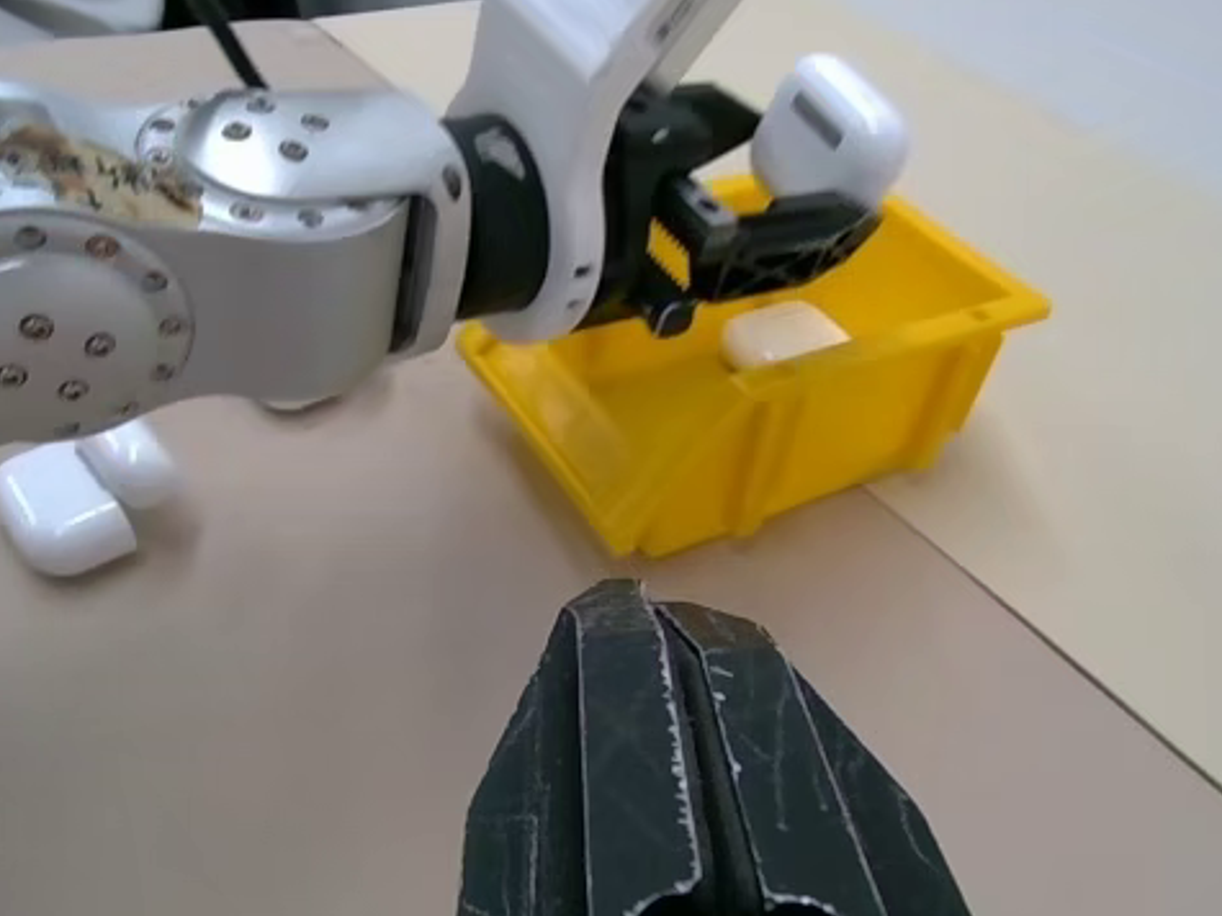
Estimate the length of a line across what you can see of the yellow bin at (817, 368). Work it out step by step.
Actual size ≈ 18.2 cm
Endpoints: (537, 452), (1045, 300)
Apparent size = √((1045 - 537)² + (452 - 300)²) = 530 px
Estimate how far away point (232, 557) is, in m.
0.321
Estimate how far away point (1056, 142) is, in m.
0.629
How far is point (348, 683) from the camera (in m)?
0.293
